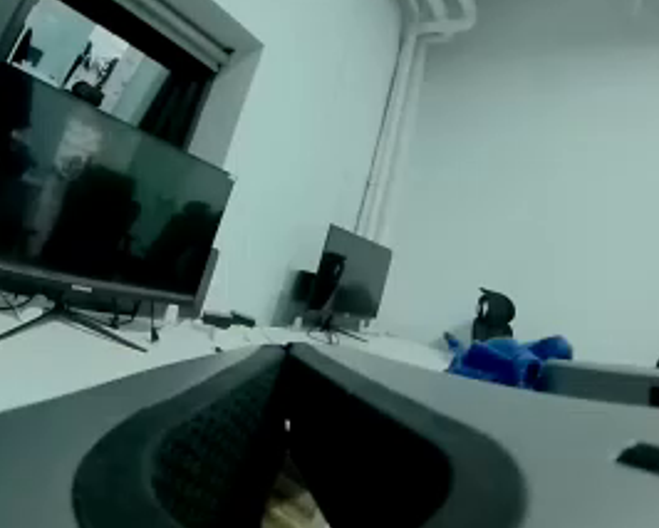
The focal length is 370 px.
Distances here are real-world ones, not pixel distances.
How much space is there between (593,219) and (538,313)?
597mm

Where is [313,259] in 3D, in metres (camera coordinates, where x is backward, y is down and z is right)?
(-1.824, -0.022, -0.077)

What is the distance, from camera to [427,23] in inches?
80.80

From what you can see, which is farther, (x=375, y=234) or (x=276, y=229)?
(x=375, y=234)

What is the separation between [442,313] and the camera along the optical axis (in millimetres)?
2240

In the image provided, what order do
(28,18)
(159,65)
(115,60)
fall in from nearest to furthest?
(28,18)
(115,60)
(159,65)

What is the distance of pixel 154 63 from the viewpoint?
1178 mm

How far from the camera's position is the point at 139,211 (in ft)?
2.462

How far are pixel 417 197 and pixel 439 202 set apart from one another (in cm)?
14.8

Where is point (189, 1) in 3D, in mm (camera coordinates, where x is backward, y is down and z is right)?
(-979, -863, -463)

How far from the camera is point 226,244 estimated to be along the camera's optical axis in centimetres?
130.7

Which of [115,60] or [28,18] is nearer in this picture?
[28,18]

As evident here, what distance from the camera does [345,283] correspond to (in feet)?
5.469

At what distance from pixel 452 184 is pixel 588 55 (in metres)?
1.223

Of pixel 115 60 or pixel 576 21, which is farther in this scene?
pixel 576 21

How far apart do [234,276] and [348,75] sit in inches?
45.45

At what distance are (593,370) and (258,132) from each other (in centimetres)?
130.0

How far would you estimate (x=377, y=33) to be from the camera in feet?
6.188

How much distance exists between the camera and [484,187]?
2168mm

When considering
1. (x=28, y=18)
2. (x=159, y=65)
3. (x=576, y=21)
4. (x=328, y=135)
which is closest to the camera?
(x=28, y=18)

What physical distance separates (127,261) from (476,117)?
86.98 inches

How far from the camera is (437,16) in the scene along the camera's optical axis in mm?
2003

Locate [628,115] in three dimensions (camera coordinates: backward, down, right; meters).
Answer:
(-1.790, -0.756, 1.782)
